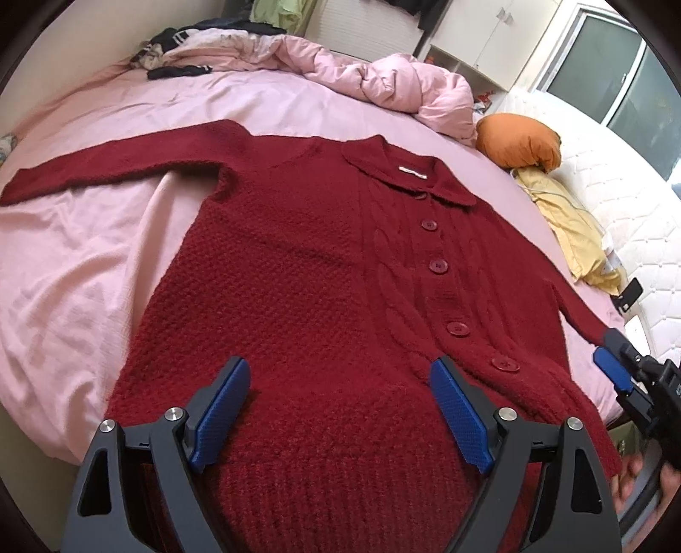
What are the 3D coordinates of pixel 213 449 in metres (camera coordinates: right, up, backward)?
(-0.042, -0.053, -0.068)

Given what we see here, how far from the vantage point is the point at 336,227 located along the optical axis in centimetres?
27.2

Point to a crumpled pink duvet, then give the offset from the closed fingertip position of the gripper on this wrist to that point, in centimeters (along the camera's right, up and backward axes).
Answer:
(392, 89), offset (17.5, 70.2, -54.6)

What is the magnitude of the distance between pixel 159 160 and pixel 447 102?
2.831ft

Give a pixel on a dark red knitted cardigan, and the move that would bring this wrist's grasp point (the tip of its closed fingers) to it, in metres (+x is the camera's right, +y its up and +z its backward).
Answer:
(298, 272), offset (-0.035, 0.049, -0.089)

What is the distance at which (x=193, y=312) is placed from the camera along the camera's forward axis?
0.160 metres

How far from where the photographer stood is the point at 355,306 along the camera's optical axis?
216 millimetres

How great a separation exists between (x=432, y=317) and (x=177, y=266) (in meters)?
0.221

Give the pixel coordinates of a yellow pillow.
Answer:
[570, 230]

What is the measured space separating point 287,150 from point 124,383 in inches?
13.93

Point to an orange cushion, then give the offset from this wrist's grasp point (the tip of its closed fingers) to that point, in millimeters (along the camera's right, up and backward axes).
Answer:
(517, 143), offset (643, 565, -545)

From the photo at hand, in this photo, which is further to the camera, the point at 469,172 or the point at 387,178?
the point at 469,172

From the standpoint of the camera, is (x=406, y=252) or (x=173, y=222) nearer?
(x=173, y=222)

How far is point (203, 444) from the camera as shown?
0.204 ft

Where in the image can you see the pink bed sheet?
(72,264)

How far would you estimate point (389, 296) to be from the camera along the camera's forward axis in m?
0.234

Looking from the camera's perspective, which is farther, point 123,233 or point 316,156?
point 316,156

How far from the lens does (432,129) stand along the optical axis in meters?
0.743

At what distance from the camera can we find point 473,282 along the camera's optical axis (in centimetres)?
29.0

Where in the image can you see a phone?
[629,295]

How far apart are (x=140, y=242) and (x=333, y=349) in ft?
0.583

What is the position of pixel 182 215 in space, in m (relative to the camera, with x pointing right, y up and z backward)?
(-0.159, 0.074, -0.223)

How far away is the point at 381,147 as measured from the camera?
433 millimetres
